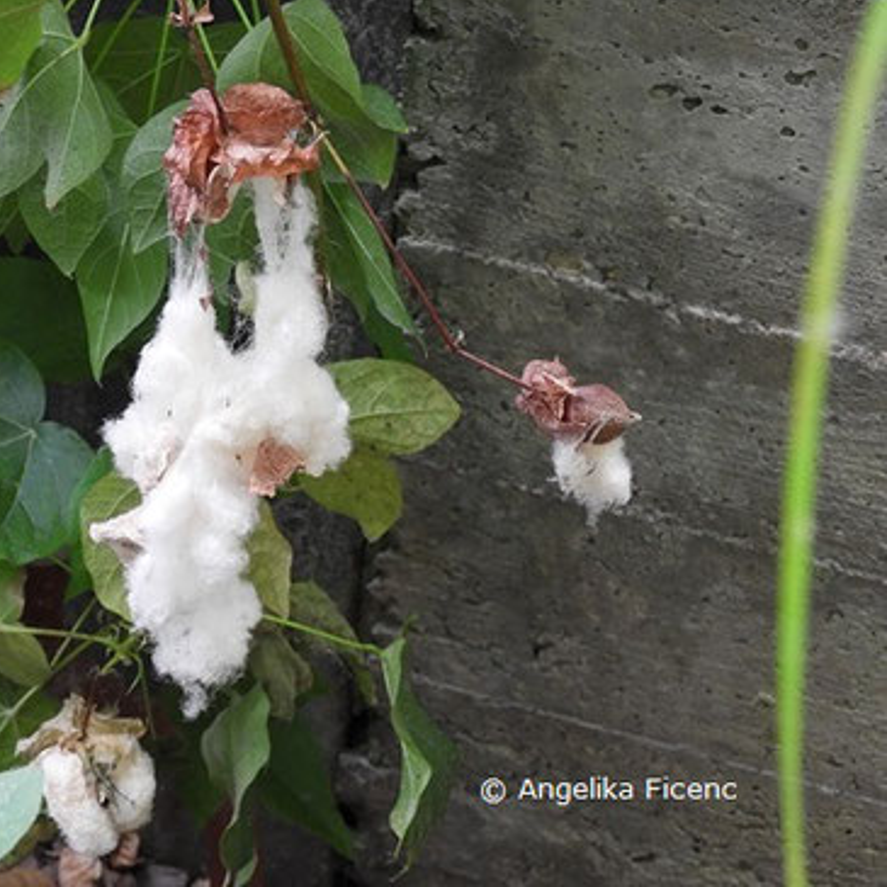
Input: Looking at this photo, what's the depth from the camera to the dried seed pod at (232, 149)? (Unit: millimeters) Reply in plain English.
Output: That's 833 mm.
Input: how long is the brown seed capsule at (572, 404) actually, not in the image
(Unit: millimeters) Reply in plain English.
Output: 37 mm, roughly.
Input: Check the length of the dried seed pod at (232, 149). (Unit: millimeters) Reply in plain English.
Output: It comes to about 49 mm.
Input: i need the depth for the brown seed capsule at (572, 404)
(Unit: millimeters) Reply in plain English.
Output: That's 890 mm.
